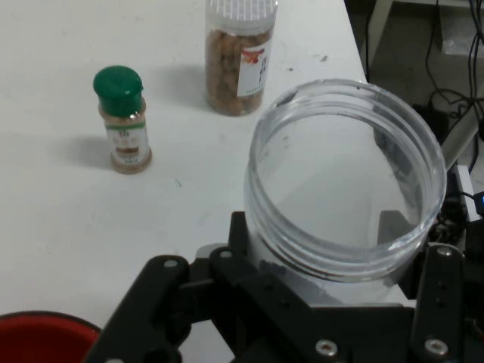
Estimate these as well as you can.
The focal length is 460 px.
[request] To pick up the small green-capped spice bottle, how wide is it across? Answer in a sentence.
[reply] The real width of the small green-capped spice bottle is roughly 3.3 centimeters.
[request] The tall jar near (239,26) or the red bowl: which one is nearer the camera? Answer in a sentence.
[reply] In the comparison between the tall jar near (239,26) and the red bowl, the closer to the camera is the red bowl.
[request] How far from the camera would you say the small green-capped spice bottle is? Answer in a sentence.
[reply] From the lens, the small green-capped spice bottle is about 35.1 centimeters away.
